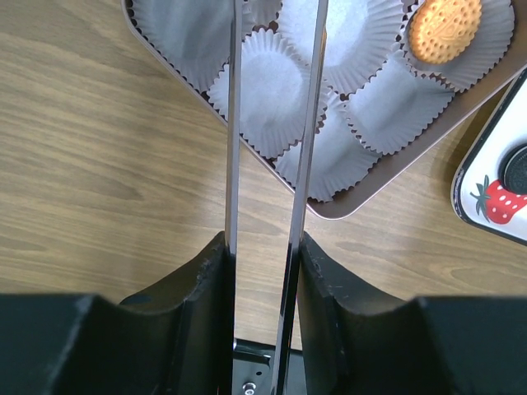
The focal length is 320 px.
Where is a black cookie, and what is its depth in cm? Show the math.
Location: (513, 166)
Edges: (513, 151), (513, 192)
Span in pixels = 192 - 151 = 41 px
True span ≈ 3.7 cm
Depth = focal length * true span / span in pixels = 320 * 3.7 / 41 = 28.9 cm
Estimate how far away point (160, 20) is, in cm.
19.4
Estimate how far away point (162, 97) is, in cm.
22.4
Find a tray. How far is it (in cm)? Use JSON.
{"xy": [348, 201], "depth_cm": 23.0}
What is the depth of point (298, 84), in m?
0.207
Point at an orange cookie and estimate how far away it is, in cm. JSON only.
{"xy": [443, 26], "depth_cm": 21.0}
